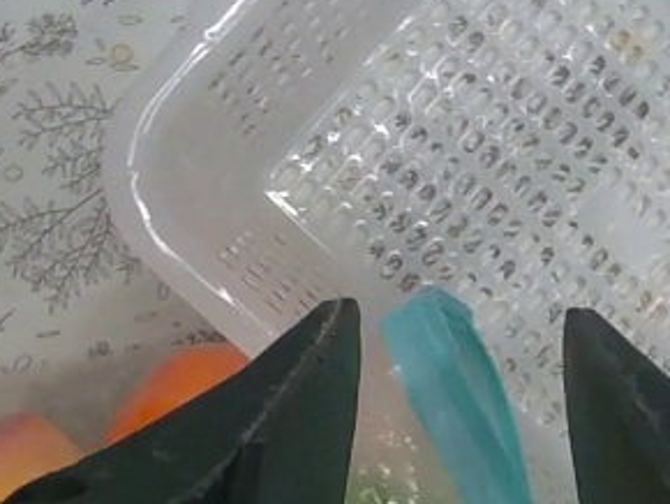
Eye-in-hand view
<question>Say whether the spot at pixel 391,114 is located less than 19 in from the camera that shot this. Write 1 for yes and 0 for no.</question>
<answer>1</answer>
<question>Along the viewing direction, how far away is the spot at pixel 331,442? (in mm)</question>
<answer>Approximately 122 mm</answer>
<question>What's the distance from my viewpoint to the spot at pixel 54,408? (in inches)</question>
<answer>Approximately 14.7 in</answer>
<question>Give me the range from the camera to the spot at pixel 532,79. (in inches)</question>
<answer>Approximately 15.1 in</answer>
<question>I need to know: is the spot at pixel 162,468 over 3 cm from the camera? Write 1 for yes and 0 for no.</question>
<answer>1</answer>
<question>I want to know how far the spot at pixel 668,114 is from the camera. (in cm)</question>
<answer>Approximately 39.1 cm</answer>
